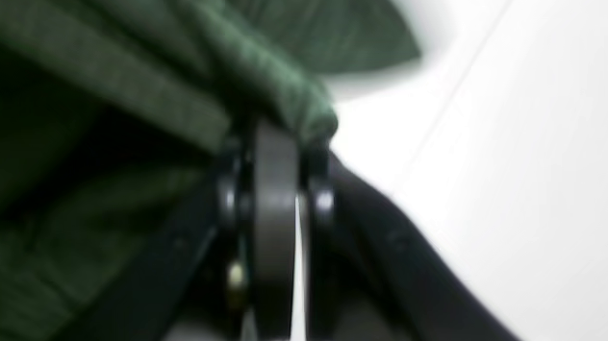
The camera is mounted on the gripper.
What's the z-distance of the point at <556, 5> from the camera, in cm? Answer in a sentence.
Measured from the camera, the point at <556, 5> is 35.2 centimeters away.
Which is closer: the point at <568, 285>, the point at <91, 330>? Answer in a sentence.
In the depth comparison of the point at <568, 285> and the point at <91, 330>, the closer one is the point at <91, 330>.
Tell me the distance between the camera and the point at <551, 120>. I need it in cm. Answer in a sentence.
The camera sees the point at <551, 120> at a depth of 34.5 centimeters.
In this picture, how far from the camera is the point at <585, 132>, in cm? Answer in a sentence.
The point at <585, 132> sits 34.6 centimeters from the camera.
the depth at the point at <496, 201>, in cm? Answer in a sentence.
In camera coordinates, the point at <496, 201> has a depth of 33.9 centimeters.
